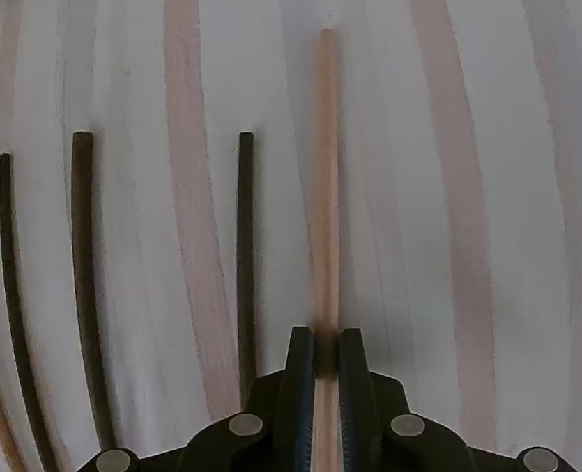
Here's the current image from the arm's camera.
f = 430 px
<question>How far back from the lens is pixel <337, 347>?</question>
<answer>121 mm</answer>
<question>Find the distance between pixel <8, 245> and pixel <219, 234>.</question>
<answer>92 mm</answer>
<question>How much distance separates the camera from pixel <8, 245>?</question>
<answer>145 mm</answer>
